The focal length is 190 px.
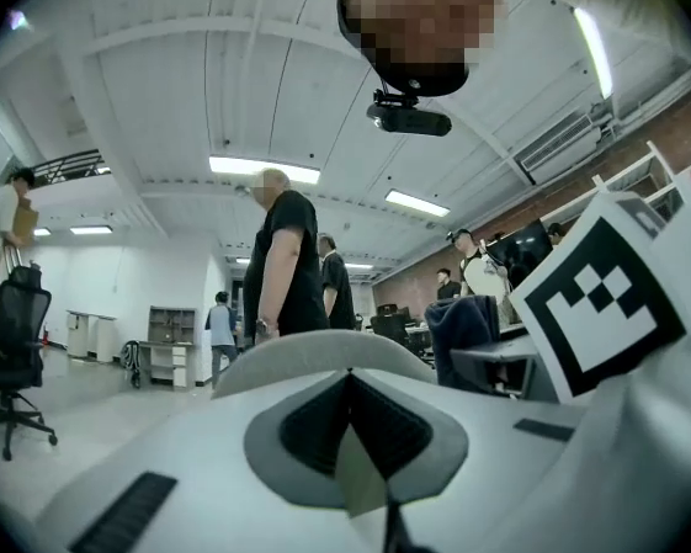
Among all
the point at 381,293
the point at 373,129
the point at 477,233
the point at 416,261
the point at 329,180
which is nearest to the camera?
the point at 373,129

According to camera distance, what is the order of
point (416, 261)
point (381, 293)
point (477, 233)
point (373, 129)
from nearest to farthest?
point (373, 129), point (477, 233), point (416, 261), point (381, 293)

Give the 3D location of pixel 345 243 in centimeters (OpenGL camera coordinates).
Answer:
(0.0, 77.5, -427.1)

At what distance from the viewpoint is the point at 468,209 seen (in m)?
3.19

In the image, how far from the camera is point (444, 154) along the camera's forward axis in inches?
80.14

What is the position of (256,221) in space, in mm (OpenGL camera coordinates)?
(-1610, 1011, -3118)

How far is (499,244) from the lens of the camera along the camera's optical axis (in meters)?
2.11

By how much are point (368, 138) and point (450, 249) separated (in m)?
3.11

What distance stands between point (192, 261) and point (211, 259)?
35.6cm

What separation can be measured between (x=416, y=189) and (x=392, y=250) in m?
2.24

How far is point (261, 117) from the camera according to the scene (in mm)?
1447

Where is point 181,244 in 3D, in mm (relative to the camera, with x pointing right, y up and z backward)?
(-3039, 599, -2768)

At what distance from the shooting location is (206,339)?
2.65m

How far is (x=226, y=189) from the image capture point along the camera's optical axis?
85.04 inches

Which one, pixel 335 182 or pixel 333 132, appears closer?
pixel 333 132

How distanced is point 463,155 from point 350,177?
5.295ft

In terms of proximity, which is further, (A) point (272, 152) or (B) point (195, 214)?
(B) point (195, 214)

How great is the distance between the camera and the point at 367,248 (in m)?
4.59

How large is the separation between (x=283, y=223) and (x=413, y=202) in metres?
2.40

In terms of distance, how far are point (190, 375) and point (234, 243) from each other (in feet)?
9.02

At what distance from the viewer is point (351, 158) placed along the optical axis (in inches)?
82.76

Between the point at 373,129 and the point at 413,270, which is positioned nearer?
the point at 373,129

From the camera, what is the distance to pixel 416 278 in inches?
190.60
